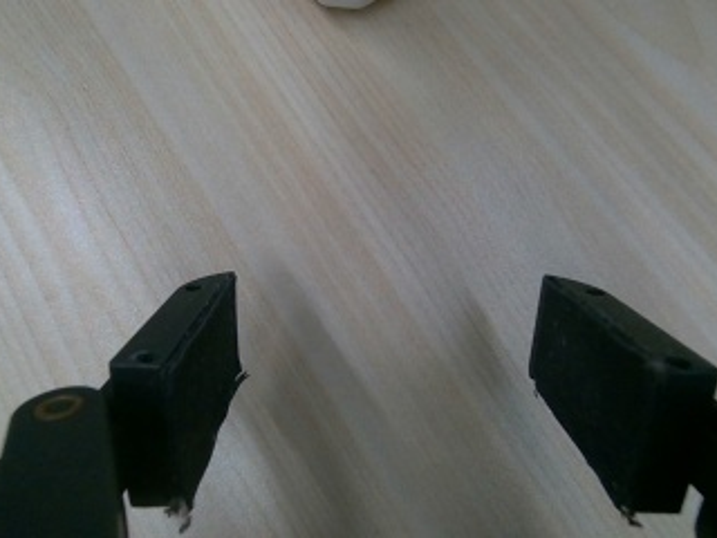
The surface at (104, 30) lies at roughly 5.2 inches from the camera.
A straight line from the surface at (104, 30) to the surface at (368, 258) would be 3.8 inches long.
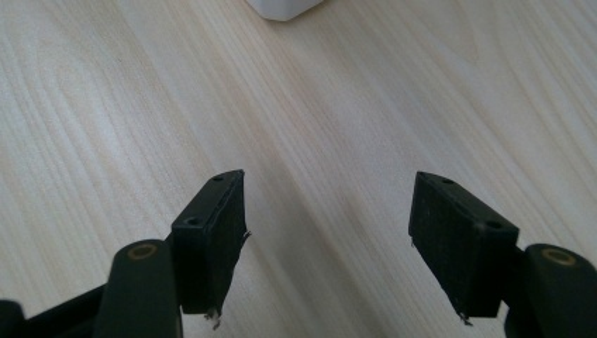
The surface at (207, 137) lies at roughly 5.4 inches from the camera.
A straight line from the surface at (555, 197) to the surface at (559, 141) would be 1.1 inches long.
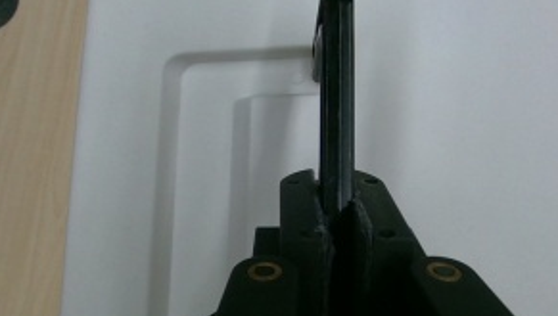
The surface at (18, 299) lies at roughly 12.0 inches from the camera.
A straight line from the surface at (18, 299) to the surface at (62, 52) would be 7.5 inches long.
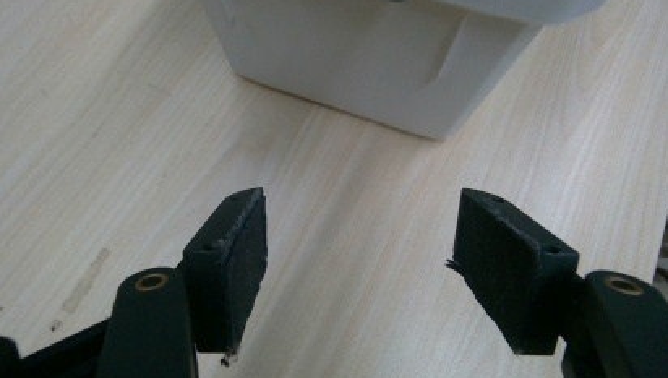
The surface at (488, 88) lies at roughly 6.4 inches from the camera.
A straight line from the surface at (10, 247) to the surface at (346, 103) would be 8.6 inches long.
